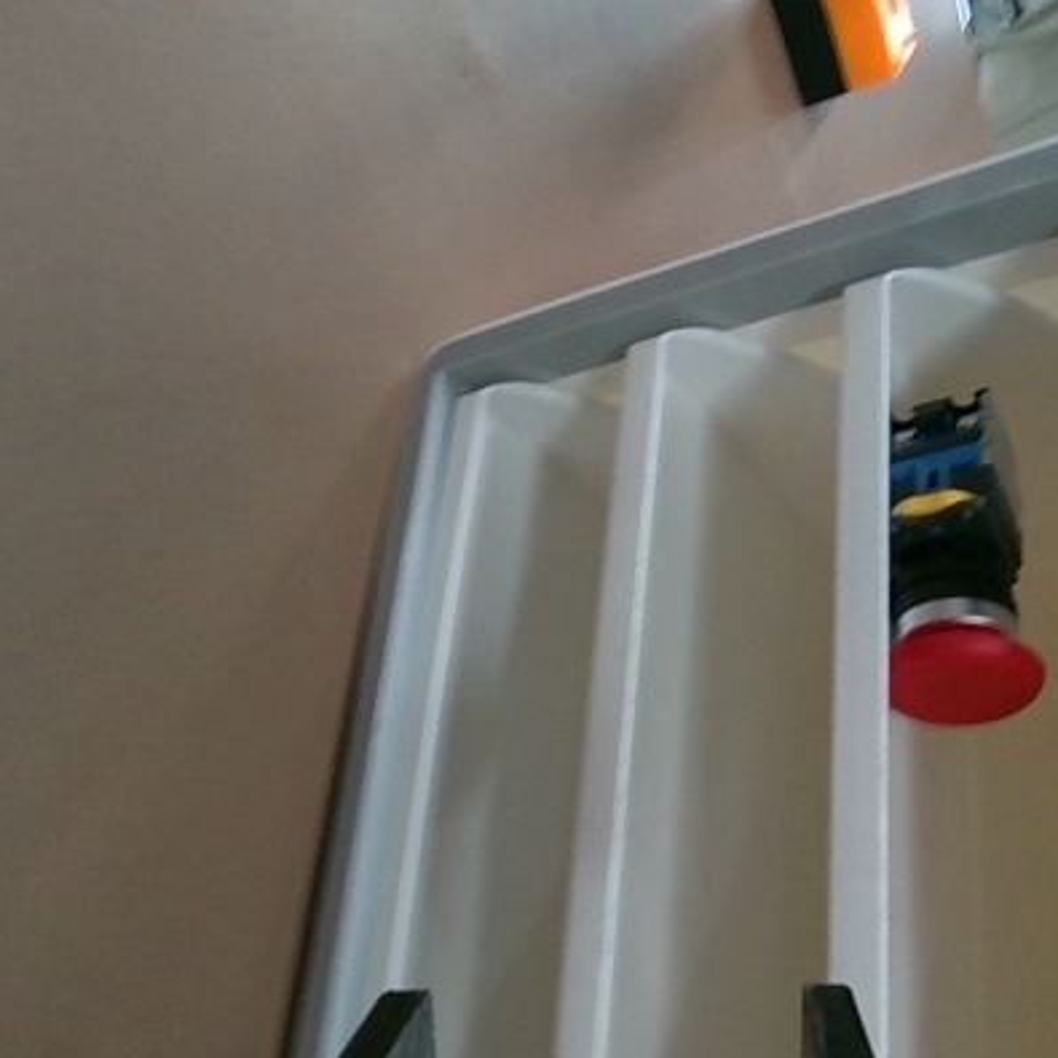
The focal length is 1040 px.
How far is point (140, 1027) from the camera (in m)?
0.23
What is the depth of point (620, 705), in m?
0.26
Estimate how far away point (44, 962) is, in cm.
21.7
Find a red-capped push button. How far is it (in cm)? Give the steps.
Location: (960, 673)
Edges: (890, 673), (1043, 673)
Apparent size = 1043 - 890 = 153 px
Physical size: about 3.3 cm
Distance = focal length * physical size / apparent size = 1040 * 3.3 / 153 = 22.4 cm
